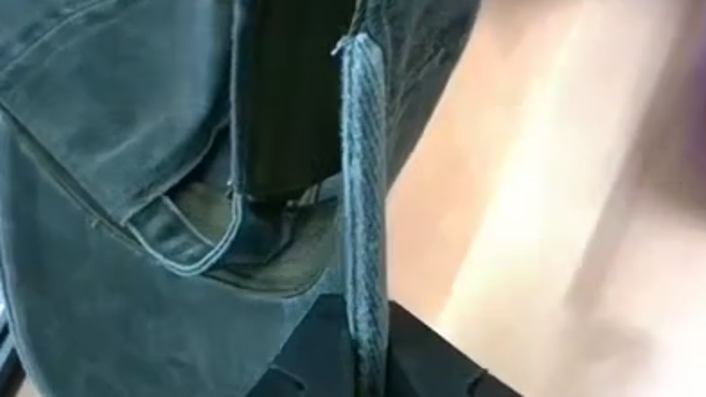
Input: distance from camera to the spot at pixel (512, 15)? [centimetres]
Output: Roughly 31.1 cm.
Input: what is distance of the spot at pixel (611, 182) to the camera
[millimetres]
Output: Close to 264 mm.
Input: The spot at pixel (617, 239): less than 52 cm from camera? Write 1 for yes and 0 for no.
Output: 1
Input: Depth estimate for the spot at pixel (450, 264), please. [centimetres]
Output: About 26.9 cm.
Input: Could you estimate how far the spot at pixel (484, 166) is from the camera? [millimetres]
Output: 283 mm.
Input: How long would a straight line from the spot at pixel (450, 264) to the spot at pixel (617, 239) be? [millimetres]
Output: Looks like 71 mm.
